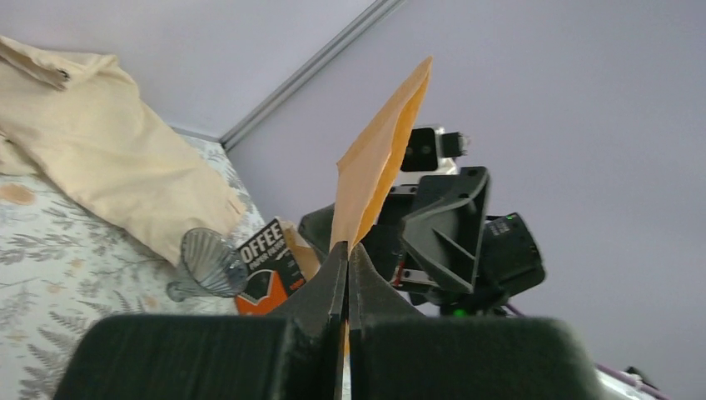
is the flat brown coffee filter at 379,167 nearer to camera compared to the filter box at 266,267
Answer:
yes
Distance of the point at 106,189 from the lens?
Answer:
48.2 cm
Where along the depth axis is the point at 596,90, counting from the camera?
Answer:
68.6 cm
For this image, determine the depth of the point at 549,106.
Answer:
71.3 cm
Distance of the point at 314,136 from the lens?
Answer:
87.3 cm
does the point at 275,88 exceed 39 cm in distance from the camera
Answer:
yes
